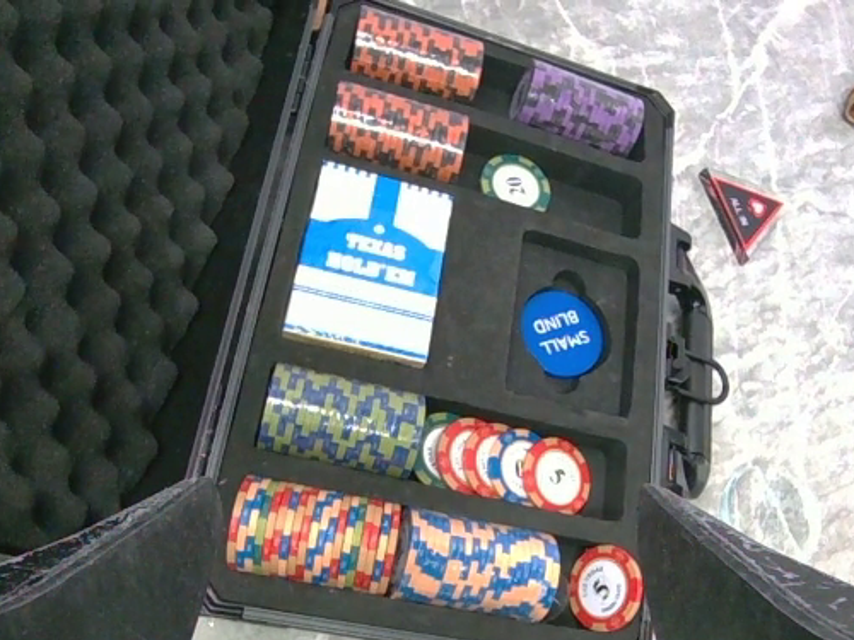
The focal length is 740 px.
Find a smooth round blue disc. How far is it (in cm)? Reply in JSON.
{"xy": [564, 337], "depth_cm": 38.9}
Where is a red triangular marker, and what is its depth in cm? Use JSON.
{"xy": [745, 205], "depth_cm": 49.5}
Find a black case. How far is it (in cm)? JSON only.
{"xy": [603, 238], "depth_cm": 39.4}
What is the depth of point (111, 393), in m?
0.28
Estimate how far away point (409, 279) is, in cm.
34.4
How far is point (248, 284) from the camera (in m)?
0.33
